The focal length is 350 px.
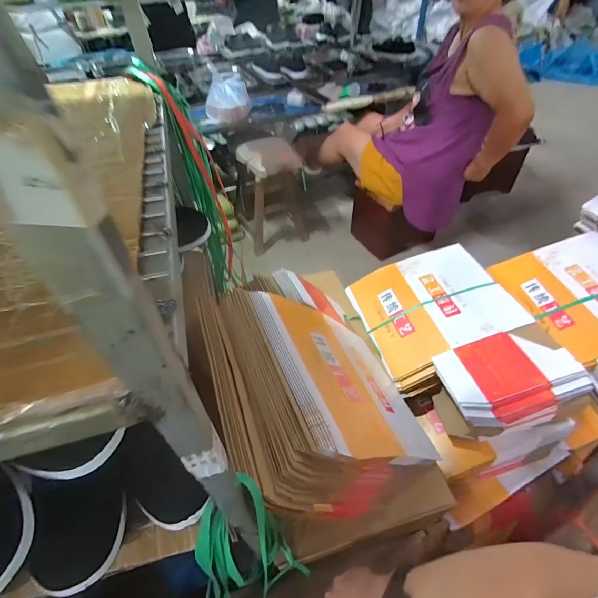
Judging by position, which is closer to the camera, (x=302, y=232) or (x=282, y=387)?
(x=282, y=387)

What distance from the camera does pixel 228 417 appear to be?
37.5 centimetres

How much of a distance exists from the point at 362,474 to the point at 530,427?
41.4 cm

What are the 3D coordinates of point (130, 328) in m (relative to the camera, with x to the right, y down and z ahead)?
(-0.058, 0.010, 0.119)

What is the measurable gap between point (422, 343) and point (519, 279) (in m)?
0.351

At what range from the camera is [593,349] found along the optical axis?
30.64 inches

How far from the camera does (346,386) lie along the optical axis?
1.652ft

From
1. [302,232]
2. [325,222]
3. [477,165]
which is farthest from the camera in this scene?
[325,222]

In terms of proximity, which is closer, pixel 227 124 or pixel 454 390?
pixel 454 390

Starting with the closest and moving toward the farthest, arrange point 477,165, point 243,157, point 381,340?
1. point 381,340
2. point 477,165
3. point 243,157

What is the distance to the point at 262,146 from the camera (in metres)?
1.506

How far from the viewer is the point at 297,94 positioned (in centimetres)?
162.0

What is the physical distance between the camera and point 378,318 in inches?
33.16

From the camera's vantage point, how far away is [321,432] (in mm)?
394

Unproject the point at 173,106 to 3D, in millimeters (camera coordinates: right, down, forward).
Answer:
(-170, -263, 472)

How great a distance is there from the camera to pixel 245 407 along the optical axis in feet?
1.292

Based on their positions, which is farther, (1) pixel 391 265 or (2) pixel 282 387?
(1) pixel 391 265

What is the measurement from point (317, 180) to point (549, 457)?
5.867 feet

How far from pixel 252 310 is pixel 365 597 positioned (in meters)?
0.385

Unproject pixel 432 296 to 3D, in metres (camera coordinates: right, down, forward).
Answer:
(0.314, -0.007, 0.814)

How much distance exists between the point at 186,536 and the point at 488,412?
53.1 centimetres

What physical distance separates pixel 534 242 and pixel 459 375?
4.560 feet

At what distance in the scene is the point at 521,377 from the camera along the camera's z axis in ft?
2.086
